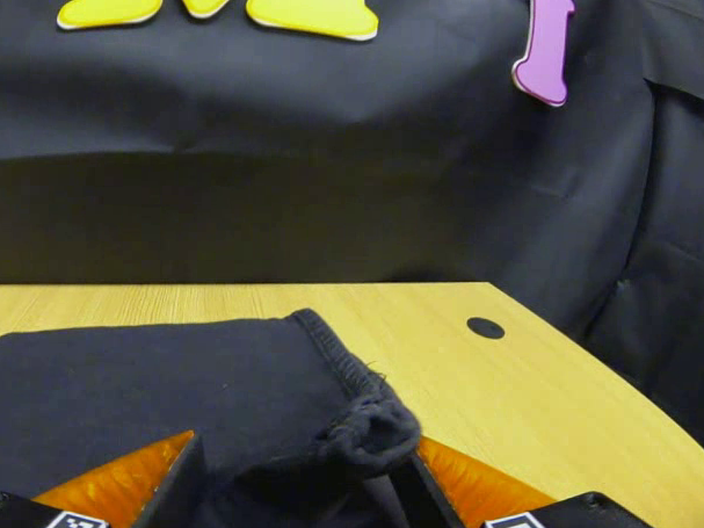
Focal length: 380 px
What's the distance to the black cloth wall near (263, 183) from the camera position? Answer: 403 millimeters.
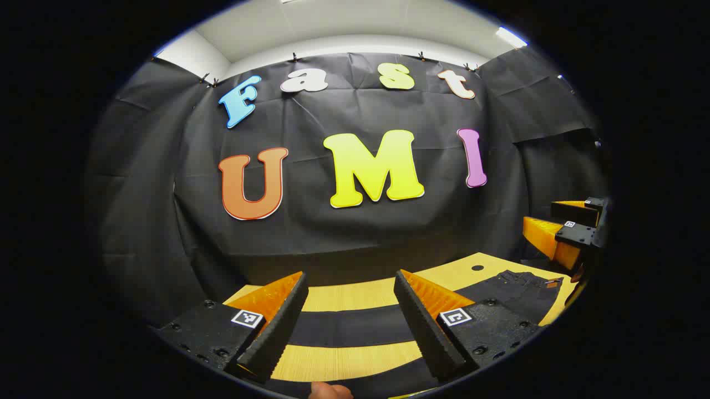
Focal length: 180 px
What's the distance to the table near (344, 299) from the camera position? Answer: 582 millimeters.
